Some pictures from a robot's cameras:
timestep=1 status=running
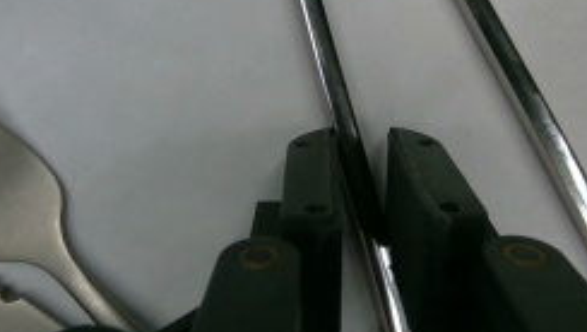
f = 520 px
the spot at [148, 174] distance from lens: 0.11 m.
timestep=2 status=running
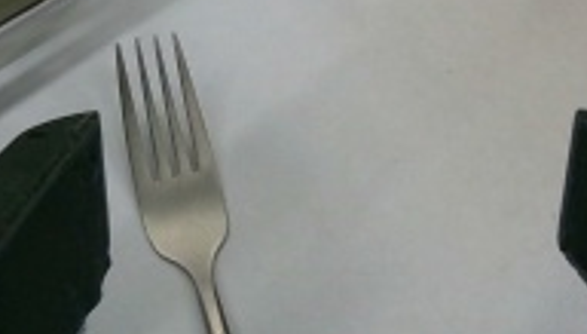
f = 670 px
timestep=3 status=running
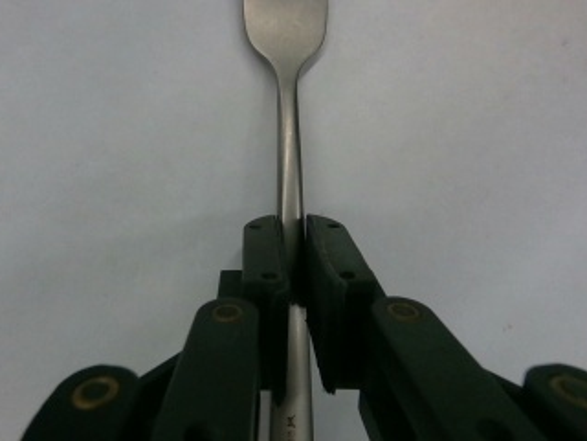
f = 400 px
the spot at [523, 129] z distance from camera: 0.13 m.
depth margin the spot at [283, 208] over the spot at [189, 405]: 0.05 m.
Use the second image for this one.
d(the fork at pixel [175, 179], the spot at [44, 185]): 0.12 m.
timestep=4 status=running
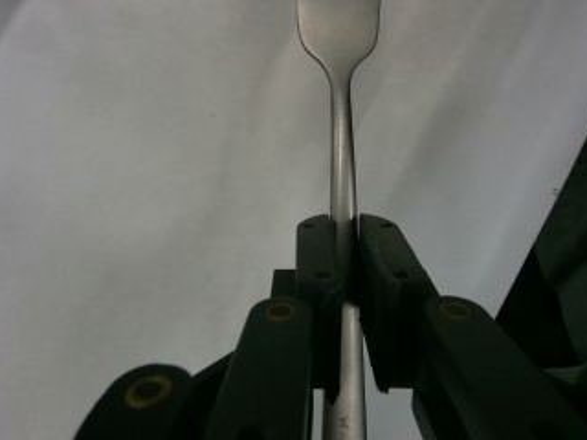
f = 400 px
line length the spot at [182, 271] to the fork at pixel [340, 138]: 0.09 m.
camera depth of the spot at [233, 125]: 0.15 m.
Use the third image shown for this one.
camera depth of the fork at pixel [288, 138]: 0.11 m.
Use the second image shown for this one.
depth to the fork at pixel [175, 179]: 0.19 m.
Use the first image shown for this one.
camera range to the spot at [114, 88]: 0.11 m.
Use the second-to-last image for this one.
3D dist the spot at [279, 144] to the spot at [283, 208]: 0.02 m.
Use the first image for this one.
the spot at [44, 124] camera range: 0.11 m.
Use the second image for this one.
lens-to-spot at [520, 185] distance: 0.21 m.
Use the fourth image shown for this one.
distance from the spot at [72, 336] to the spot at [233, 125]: 0.10 m.
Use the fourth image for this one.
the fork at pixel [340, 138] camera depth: 0.09 m.
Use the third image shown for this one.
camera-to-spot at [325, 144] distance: 0.12 m.
